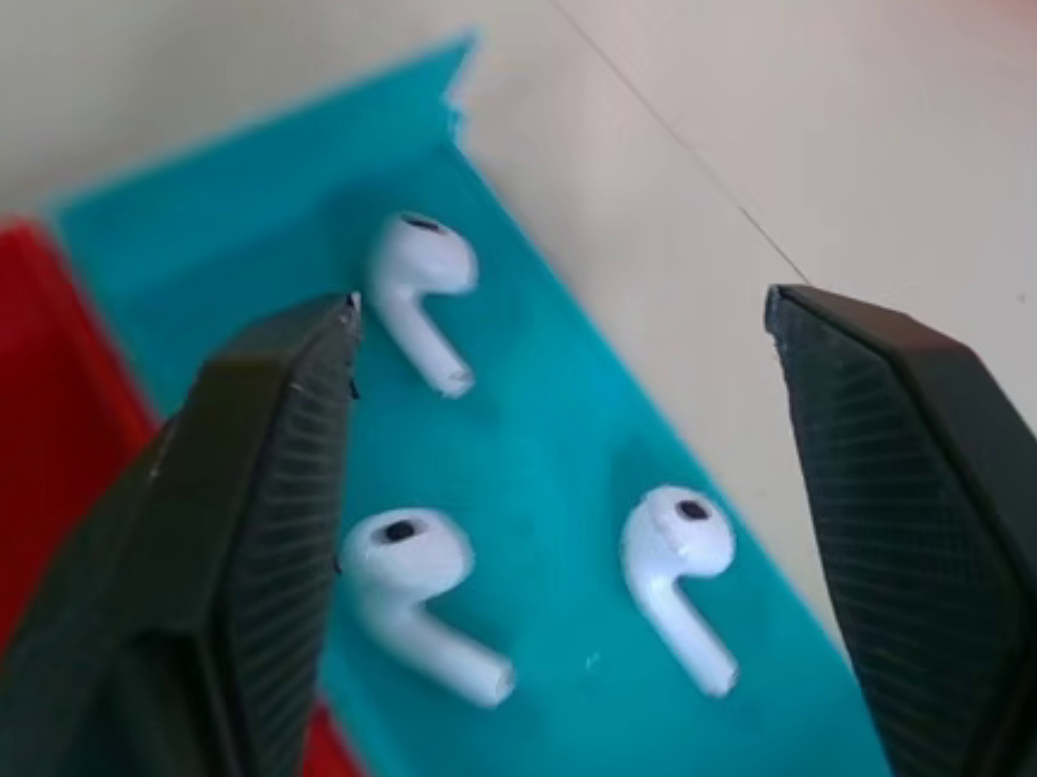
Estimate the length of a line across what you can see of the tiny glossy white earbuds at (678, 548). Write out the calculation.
Actual size ≈ 3.0 cm
Edges: (677, 486), (680, 659)
Size in the image = √((680 − 677)² + (659 − 486)²) = 173 px
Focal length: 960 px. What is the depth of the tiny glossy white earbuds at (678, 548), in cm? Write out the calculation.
Distance from the camera = focal length × actual size / size in the image = 960 × 3.0 / 173 = 16.6 cm
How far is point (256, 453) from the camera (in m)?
0.07
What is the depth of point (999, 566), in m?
0.06
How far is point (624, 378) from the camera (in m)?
0.20
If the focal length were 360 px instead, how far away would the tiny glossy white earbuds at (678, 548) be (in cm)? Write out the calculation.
Distance from the camera = focal length × actual size / size in the image = 360 × 3.0 / 173 = 6.2 cm
